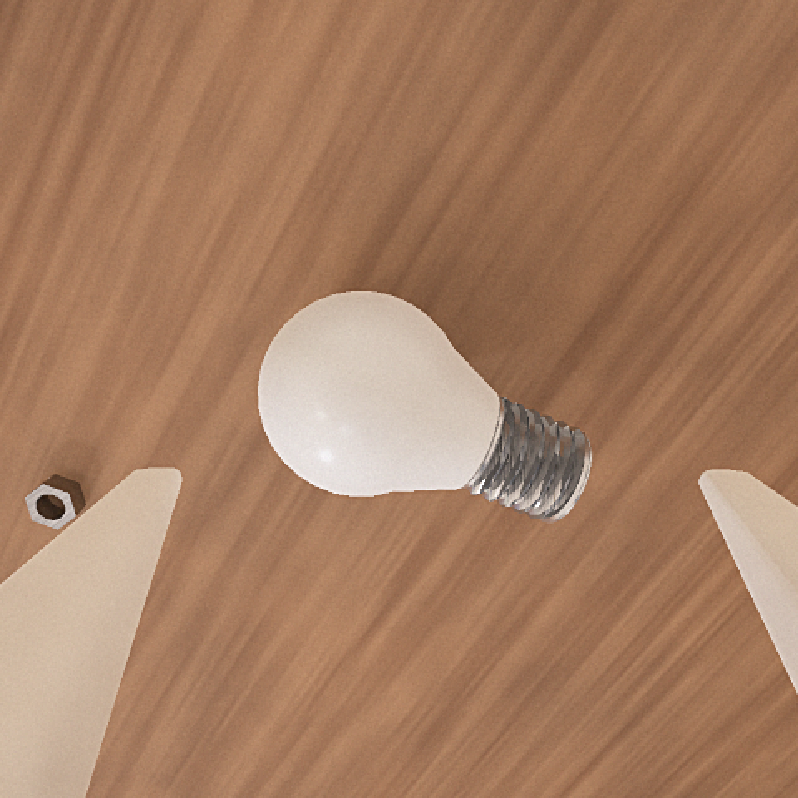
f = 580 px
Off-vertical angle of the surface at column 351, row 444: 83°
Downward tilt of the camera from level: 70°
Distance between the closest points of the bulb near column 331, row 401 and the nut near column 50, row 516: 6.9 centimetres
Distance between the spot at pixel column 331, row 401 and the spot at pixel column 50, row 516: 10.8 centimetres
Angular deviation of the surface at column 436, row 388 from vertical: 43°
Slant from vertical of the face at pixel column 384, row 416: 74°
